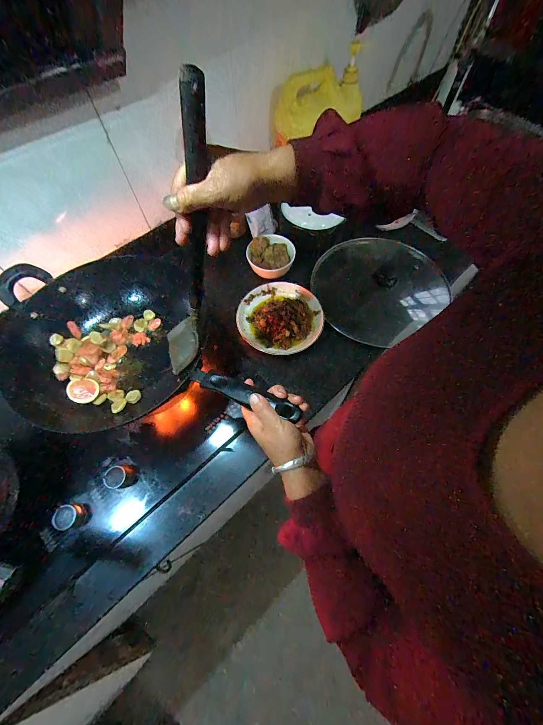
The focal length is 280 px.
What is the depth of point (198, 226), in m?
0.355
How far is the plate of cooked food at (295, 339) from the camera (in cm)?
66.4
